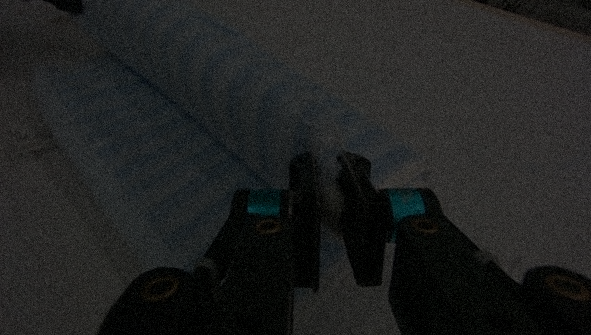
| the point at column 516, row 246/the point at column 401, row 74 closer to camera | The point at column 516, row 246. |
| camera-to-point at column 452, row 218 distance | 16.0 centimeters. |
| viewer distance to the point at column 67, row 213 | 16.1 centimeters. |
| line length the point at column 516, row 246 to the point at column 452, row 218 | 3.1 centimeters. |
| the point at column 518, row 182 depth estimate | 17.6 centimeters. |
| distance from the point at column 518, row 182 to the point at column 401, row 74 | 11.8 centimeters. |
